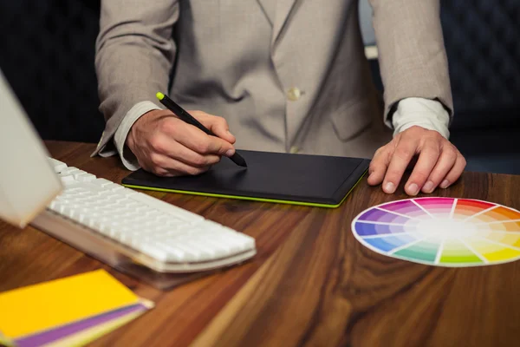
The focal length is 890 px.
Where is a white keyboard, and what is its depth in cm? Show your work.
Position in the image: (137, 227)
Edges: (50, 203), (253, 255)
Size in pixels = sqrt((253 - 50)^2 + (255 - 203)^2) = 210 px
Actual size ≈ 19.2 cm
Depth = focal length * actual size / size in pixels = 890 * 19.2 / 210 = 81.4 cm
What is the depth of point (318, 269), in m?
0.784
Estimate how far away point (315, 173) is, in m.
0.981
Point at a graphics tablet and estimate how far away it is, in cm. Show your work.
Position in the image: (266, 180)
Edges: (122, 183), (363, 174)
Size in pixels = sqrt((363 - 122)^2 + (183 - 174)^2) = 241 px
Actual size ≈ 26.4 cm
Depth = focal length * actual size / size in pixels = 890 * 26.4 / 241 = 97.5 cm
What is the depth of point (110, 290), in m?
0.754
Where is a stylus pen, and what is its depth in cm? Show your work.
Position in the image: (194, 122)
Edges: (157, 93), (246, 166)
Size in pixels = sqrt((246 - 157)^2 + (166 - 93)^2) = 115 px
Actual size ≈ 12.9 cm
Depth = focal length * actual size / size in pixels = 890 * 12.9 / 115 = 99.8 cm
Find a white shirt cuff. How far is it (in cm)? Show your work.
Position in the image: (125, 131)
Edges: (123, 164), (140, 101)
Size in pixels = sqrt((140 - 123)^2 + (164 - 101)^2) = 65 px
Actual size ≈ 8.0 cm
Depth = focal length * actual size / size in pixels = 890 * 8.0 / 65 = 109.5 cm
